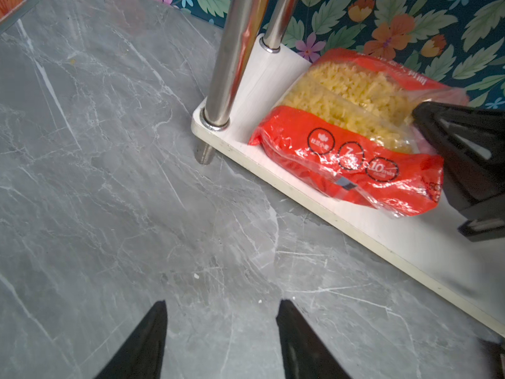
How deep is the chrome leg at 273,42 relative to the fingertips, in the gripper's pointing direction?
=> About 0.268 m, forward only.
In tool terms, how much left/right and up/down until the tool tip points at the red macaroni bag at 335,133?
=> Move 0.096 m to the right and 0.049 m up to align with the red macaroni bag at 335,133.
What's the z-distance of the red macaroni bag at 335,133 from the camera?
=> Roughly 0.180 m from the viewpoint.
right shift needed to reach the chrome leg at 273,42?
=> yes
Tell me the up/down offset of the chrome leg at 273,42 relative to the end effector's line of sight in the wrist image.
=> Should be 0.128 m up.
